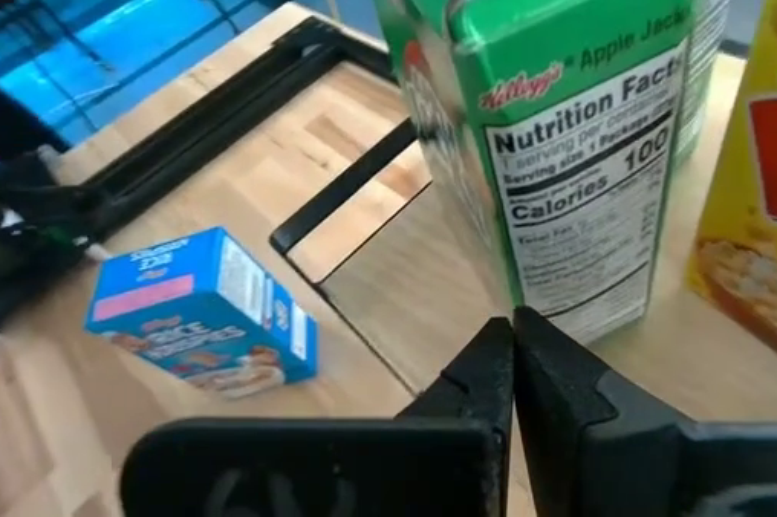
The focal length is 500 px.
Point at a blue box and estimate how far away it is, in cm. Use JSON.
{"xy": [190, 308], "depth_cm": 25.2}
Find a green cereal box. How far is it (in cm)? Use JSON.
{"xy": [537, 49], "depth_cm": 7.6}
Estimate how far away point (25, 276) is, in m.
0.432
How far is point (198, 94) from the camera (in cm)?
57.7
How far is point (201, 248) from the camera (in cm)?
25.9
